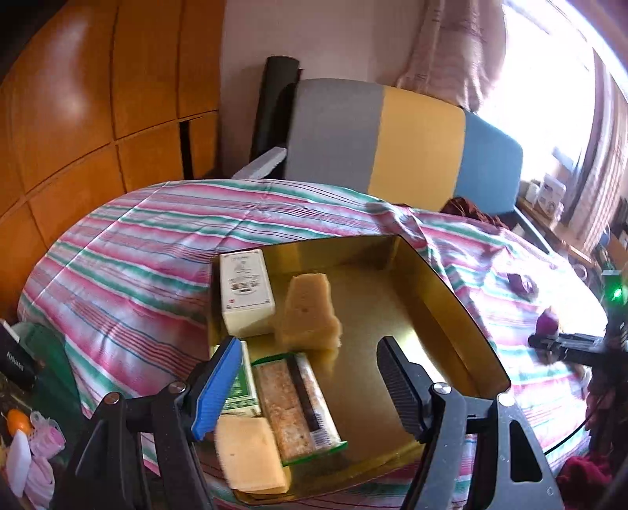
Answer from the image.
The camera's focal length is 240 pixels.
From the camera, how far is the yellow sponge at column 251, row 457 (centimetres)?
About 11.8 cm.
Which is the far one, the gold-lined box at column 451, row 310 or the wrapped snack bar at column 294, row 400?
the gold-lined box
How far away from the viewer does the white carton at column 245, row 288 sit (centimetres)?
I'd estimate 24.8 cm.
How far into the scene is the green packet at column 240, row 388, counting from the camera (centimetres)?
I'd estimate 18.4 cm.
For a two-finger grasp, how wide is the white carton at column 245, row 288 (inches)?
Around 2.2 in across.
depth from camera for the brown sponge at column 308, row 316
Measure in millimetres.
Close to 227 mm.
